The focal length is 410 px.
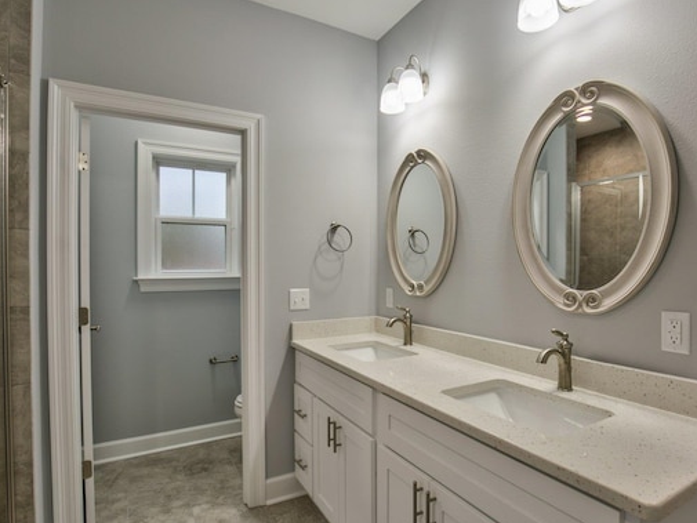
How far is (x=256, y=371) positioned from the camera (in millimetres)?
2244

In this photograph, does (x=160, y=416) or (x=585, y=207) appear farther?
(x=160, y=416)

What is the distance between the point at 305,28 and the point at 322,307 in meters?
1.62

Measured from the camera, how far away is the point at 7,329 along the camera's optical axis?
1393 mm

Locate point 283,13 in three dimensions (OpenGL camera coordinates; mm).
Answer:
(-357, 1393, -2336)

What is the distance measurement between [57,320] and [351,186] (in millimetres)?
1618

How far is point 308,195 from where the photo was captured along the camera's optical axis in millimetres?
2387

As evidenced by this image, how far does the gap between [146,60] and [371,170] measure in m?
1.30

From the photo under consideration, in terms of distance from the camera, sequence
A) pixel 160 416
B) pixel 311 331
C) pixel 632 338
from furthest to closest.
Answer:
pixel 160 416, pixel 311 331, pixel 632 338

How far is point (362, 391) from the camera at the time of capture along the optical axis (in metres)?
1.61

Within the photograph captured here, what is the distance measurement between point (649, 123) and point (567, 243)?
0.45m

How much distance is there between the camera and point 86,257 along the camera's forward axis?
1.98 meters

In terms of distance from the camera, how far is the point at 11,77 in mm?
1611

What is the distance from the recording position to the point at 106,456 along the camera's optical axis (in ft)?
9.10

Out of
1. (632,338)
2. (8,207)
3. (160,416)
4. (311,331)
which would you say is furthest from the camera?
(160,416)

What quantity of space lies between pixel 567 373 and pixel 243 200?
1.75 meters

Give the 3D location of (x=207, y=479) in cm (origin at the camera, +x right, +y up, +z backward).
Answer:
(-86, -134, -252)

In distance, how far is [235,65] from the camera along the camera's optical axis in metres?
2.23

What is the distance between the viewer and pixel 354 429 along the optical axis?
5.46ft

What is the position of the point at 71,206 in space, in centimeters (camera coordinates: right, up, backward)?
(-122, 24, -187)

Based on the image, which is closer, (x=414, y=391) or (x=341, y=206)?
(x=414, y=391)

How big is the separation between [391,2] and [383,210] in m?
1.13

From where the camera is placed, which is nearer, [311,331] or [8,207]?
[8,207]
